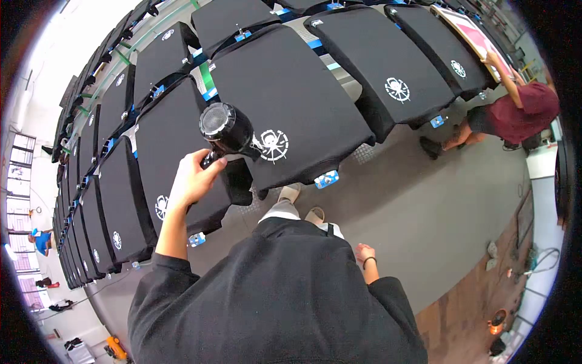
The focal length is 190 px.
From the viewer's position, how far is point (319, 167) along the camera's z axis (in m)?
0.567

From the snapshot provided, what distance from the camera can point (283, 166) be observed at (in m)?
0.576

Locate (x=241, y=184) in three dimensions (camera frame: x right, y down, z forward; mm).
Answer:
(-156, 7, 654)

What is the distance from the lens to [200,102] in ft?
2.150

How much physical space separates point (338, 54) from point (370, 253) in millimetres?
782

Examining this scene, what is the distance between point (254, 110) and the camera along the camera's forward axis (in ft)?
1.950

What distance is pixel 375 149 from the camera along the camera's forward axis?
127.1 cm

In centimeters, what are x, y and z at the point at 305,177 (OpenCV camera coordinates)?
(6.0, -1.6, 57.6)

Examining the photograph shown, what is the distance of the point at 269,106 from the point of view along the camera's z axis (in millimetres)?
588

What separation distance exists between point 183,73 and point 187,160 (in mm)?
697

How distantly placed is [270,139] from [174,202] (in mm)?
376

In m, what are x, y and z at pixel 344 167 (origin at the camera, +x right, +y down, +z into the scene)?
(0.454, -0.116, 1.382)

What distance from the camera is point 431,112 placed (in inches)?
19.88

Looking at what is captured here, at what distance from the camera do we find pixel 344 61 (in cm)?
61.0

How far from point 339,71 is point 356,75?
81.7cm

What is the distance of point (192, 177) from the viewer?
296 mm
